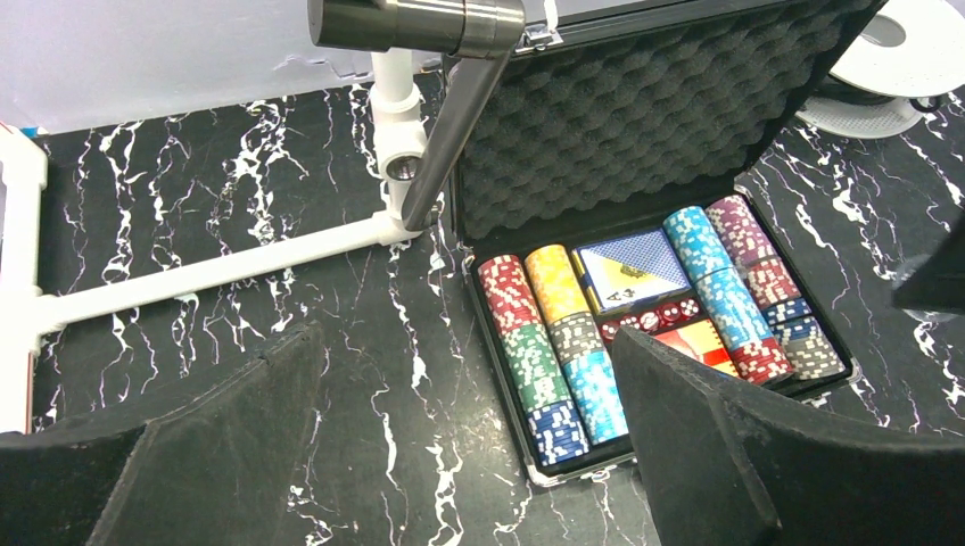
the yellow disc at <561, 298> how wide roughly 38 mm
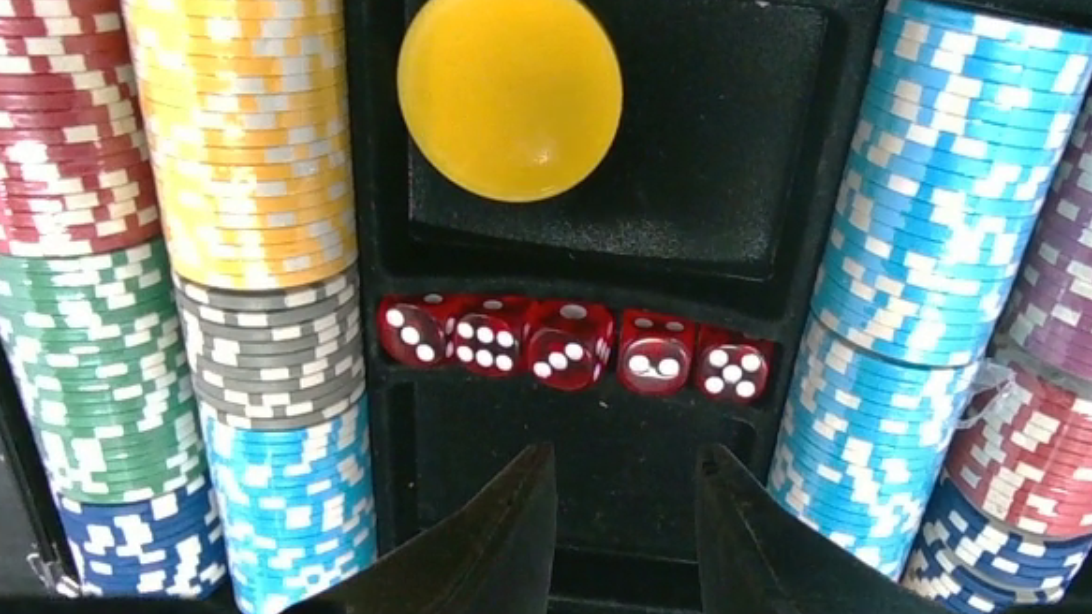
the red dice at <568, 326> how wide roughly 20 mm
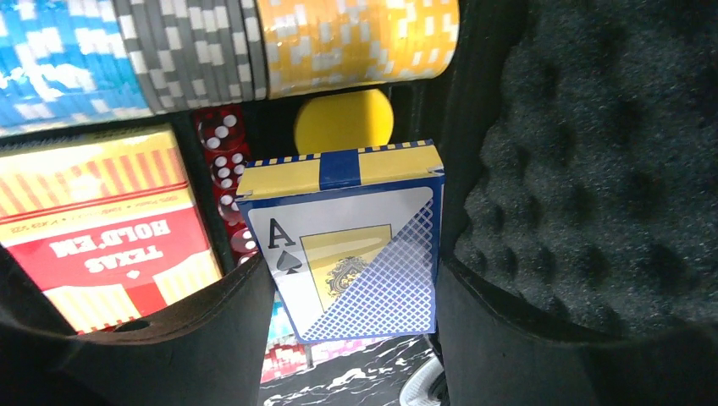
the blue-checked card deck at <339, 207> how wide roughly 59 mm
